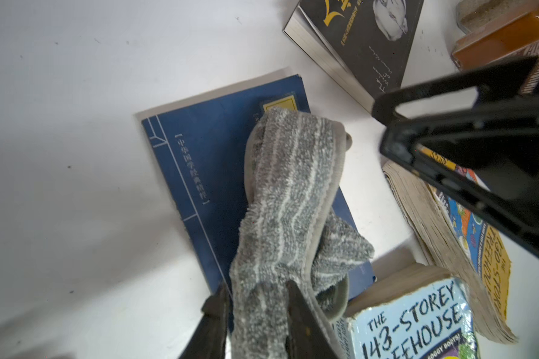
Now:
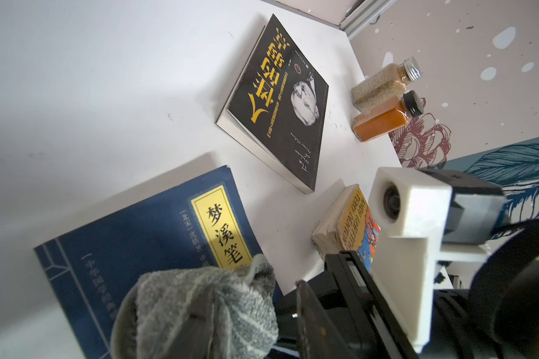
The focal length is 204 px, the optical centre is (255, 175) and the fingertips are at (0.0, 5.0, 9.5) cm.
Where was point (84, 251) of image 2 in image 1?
[177, 131]
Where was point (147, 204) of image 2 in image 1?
[225, 101]
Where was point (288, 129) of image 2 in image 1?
[366, 41]
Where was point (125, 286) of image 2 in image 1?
[207, 167]
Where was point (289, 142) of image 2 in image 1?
[366, 56]
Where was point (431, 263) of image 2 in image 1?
out of view
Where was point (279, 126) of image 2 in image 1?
[356, 36]
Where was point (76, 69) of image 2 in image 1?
out of view
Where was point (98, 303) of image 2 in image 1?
[187, 175]
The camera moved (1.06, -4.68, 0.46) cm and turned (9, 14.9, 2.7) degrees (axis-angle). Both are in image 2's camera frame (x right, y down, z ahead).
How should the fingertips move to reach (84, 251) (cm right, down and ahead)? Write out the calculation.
In image 1: (177, 131)
Lens distortion: small, but non-square pixels can throw off triangulation
Depth ≈ 12.1 cm
Right of the camera ≈ -10.2 cm
Down from the camera ≈ 4.2 cm
From the fingertips = (right, down, depth) - fingertips = (-10.2, 4.2, 12.1) - (0.0, 5.0, 9.5) = (-10.2, -0.8, 2.6) cm
Between the fingers? no
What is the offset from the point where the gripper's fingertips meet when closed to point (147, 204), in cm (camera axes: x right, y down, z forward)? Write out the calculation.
In image 1: (225, 101)
Lens distortion: small, but non-square pixels can throw off triangulation
Depth ≈ 14.5 cm
Right of the camera ≈ -7.7 cm
Down from the camera ≈ 1.9 cm
From the fingertips = (right, down, depth) - fingertips = (-7.7, 1.9, 14.5) - (0.0, 5.0, 9.5) = (-7.7, -3.1, 5.0) cm
Between the fingers? no
